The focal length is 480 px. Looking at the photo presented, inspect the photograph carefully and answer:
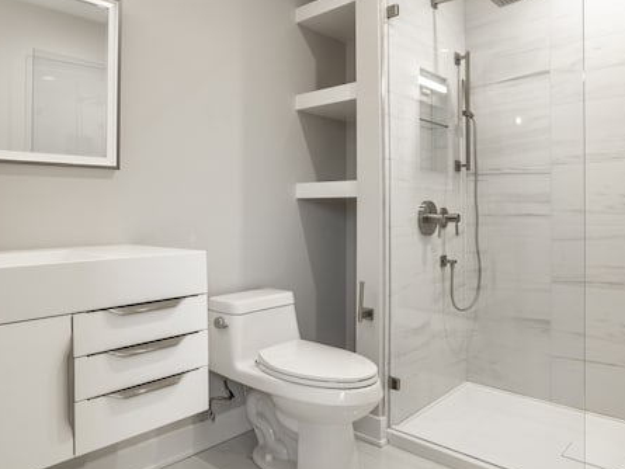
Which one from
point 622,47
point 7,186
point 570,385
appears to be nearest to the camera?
point 7,186

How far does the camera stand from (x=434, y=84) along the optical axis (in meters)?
2.21

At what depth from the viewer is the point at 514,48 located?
6.67 feet

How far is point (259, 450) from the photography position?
6.75 ft

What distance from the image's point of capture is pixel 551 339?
205 centimetres

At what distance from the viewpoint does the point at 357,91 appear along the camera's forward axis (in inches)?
91.0

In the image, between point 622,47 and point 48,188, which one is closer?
point 48,188

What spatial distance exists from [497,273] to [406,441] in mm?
843

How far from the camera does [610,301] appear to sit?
8.36 feet

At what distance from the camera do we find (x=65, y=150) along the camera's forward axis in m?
1.63

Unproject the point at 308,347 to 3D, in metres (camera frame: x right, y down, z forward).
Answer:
(-0.02, 0.48, 2.06)

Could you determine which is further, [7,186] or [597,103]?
[597,103]

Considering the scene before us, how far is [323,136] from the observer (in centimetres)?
277

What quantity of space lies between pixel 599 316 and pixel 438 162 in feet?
3.96

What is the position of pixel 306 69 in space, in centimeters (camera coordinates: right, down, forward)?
(-3, -91, 263)

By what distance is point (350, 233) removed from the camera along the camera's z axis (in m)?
2.94

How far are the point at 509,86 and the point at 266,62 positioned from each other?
1.13m

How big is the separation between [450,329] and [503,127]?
0.93m

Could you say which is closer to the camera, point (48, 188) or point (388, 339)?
point (48, 188)

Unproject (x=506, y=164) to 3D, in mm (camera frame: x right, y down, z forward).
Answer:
(823, -299, 2120)

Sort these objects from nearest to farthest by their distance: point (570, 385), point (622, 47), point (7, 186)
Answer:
point (7, 186)
point (570, 385)
point (622, 47)

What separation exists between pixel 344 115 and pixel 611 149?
1358 millimetres

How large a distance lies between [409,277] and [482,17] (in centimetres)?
117
